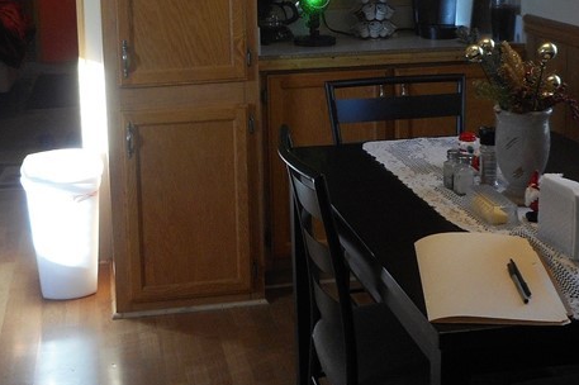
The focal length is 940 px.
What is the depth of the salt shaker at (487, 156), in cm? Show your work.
Edges: (486, 126), (488, 185)
True span ≈ 14.2 cm
Span in the image = sqrt((488 - 486)^2 + (185 - 126)^2) = 59 px
Distance = focal length * true span / span in the image = 940 * 14.2 / 59 = 226.2 cm
